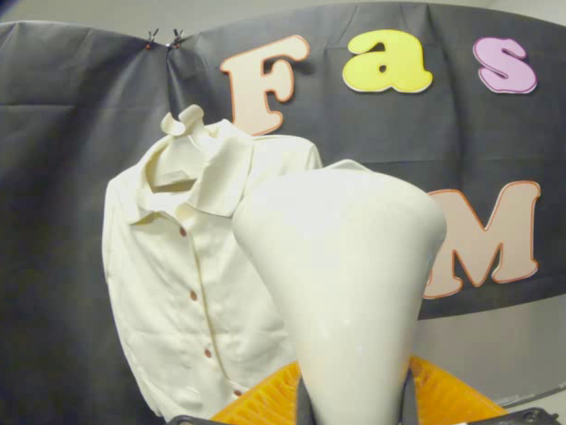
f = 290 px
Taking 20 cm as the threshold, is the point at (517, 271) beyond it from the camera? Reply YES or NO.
YES

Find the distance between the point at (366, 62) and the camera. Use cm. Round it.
Estimated at 67 cm.

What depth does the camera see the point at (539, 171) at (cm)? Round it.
54 cm or so.

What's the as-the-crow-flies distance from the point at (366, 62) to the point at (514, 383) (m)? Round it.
~0.87 m

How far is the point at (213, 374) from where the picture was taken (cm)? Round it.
Close to 36 cm.

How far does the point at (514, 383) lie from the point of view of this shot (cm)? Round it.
Somewhere near 24 cm.

